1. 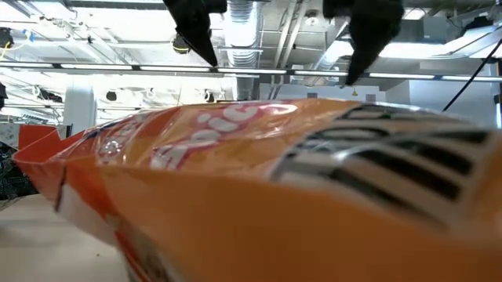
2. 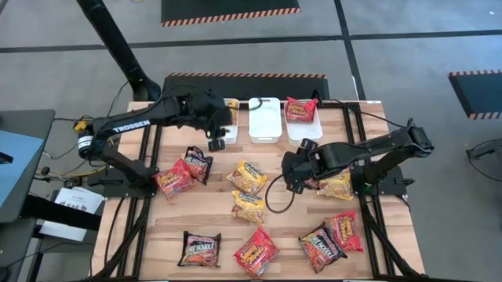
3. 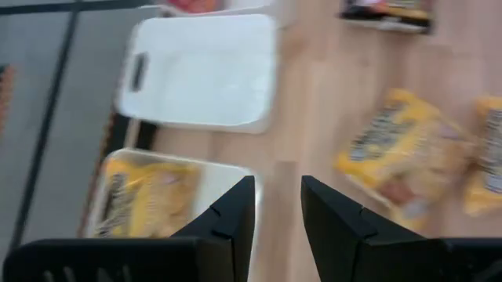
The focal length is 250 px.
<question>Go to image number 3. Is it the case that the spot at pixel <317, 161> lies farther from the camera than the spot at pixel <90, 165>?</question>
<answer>no</answer>
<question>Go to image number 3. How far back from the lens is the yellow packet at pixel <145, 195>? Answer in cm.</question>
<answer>30.1 cm, roughly.</answer>
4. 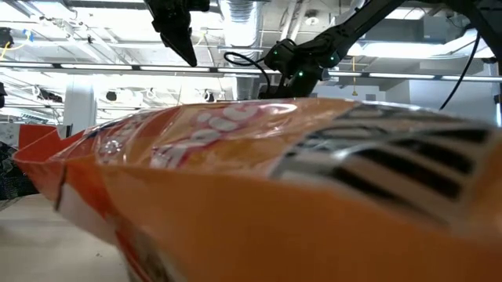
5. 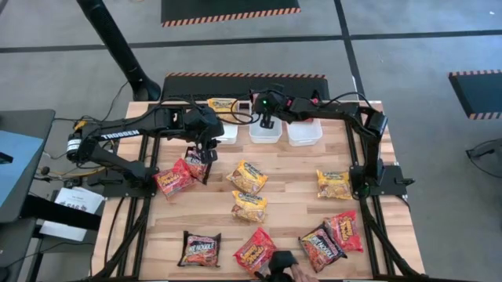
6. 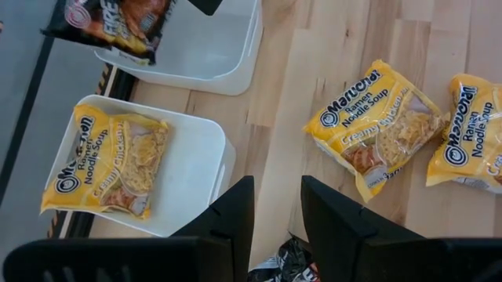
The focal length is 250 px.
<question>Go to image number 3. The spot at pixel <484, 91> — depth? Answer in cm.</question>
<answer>I'd say 31.1 cm.</answer>
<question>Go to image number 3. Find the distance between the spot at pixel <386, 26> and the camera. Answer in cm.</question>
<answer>Roughly 34.5 cm.</answer>
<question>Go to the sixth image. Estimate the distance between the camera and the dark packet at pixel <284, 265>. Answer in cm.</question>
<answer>That's 24.7 cm.</answer>
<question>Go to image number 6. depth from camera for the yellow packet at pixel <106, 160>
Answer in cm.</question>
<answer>It's 29.6 cm away.</answer>
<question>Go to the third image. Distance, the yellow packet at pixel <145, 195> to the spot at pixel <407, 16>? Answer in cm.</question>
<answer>The distance is about 40.0 cm.</answer>
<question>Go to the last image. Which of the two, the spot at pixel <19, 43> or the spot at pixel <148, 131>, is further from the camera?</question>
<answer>the spot at pixel <19, 43></answer>
